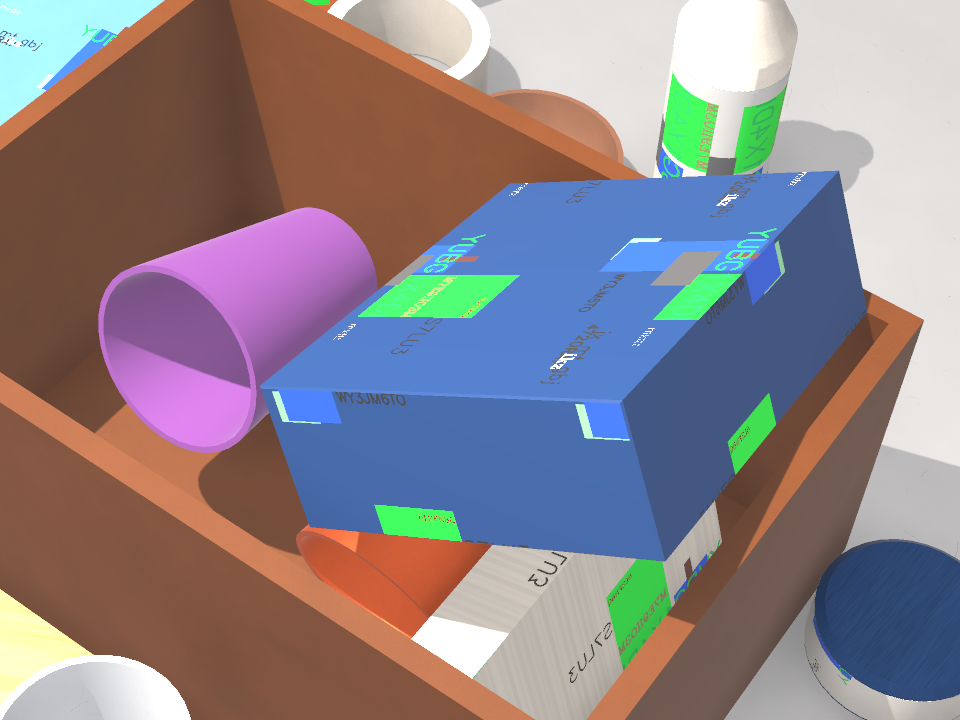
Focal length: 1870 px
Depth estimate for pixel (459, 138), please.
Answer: Depth: 864 millimetres.
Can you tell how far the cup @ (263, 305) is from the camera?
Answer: Roughly 794 millimetres.
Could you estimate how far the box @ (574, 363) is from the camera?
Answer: I'd estimate 652 millimetres.
